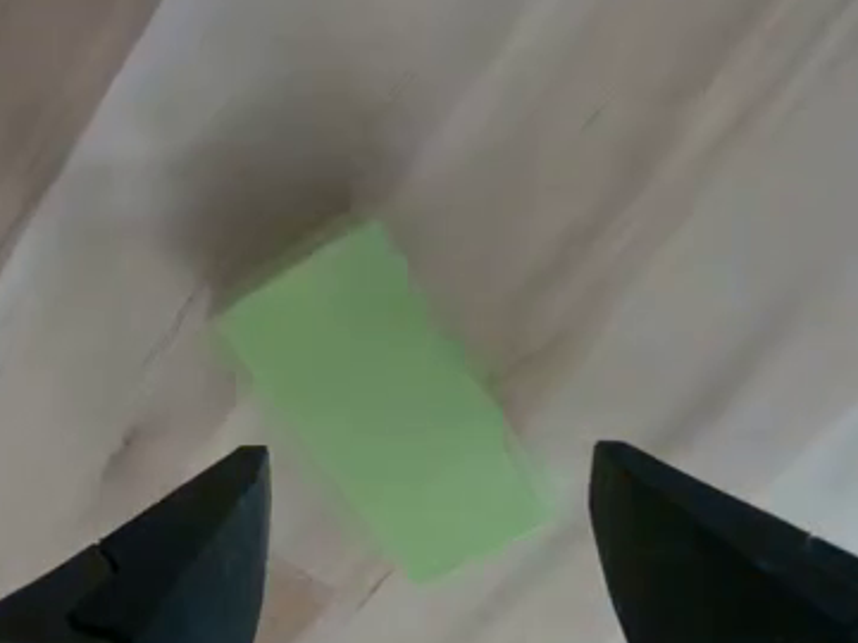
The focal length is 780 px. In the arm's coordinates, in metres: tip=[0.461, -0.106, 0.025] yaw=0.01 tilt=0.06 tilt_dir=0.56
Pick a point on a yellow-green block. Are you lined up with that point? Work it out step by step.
Yellow-green block: at (380, 403)
Spot straight below the gripper: (425, 424)
Gap right in the image ~ -0.007 m
Gap up in the image ~ 0.003 m
Image right, in the arm's axes = (cos(yaw), sin(yaw)) = (cos(0.01), sin(0.01)) = (1.000, 0.010)
Image up, in the arm's axes = (-sin(yaw), cos(yaw)) = (-0.010, 1.000)
Move = gap right * image right + gap up * image up = -0.007 * (1.000, 0.010) + 0.003 * (-0.010, 1.000) = (-0.007, 0.003) m
New position = tip + move = (0.461, -0.106) + (-0.007, 0.003) = (0.454, -0.103) m
Length of the move = sqrt((-0.007)**2 + 0.003**2) = 0.008 m
Lined up (within 0.02 m)? 0.008 < 0.02, so yes
